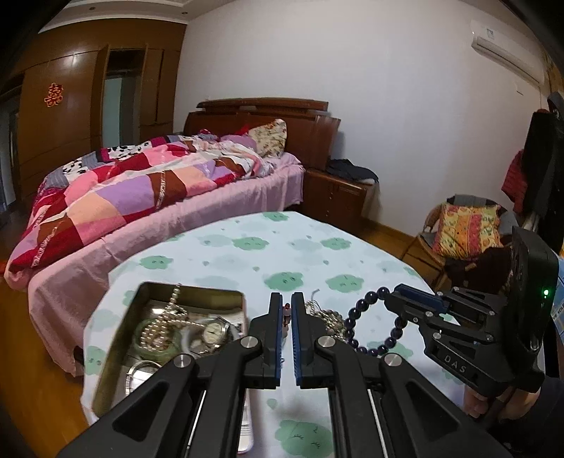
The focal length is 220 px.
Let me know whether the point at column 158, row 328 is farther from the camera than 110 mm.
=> yes
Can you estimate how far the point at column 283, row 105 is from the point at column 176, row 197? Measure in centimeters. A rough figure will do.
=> about 146 cm
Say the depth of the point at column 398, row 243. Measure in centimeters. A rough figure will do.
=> about 176 cm
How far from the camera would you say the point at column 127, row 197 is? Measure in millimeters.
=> about 696 mm
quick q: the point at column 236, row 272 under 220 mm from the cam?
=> no
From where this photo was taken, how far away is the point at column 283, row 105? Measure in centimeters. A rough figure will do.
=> about 174 cm
